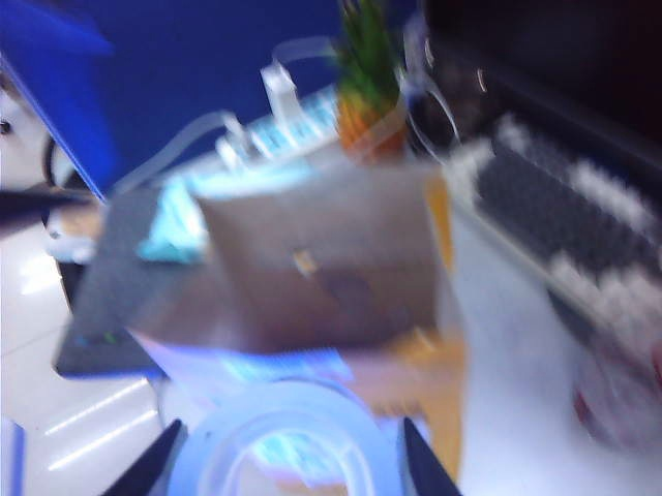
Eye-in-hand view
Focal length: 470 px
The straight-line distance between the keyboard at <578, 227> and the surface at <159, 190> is 538 millimeters.
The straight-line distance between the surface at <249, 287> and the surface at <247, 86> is 476 millimeters.
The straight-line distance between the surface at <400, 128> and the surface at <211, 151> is 295 millimeters.
